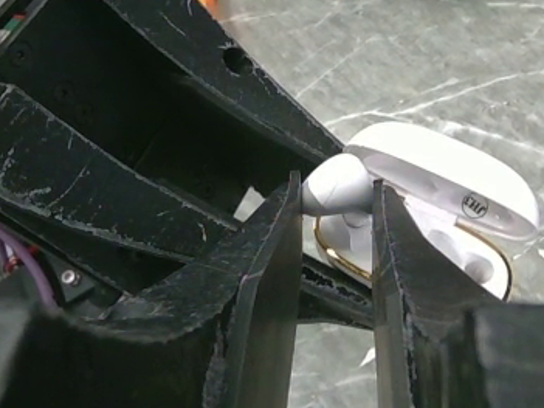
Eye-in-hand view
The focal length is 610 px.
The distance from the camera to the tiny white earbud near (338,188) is 5.7 in.
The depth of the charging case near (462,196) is 6.2 in.
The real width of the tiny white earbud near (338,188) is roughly 0.7 in.
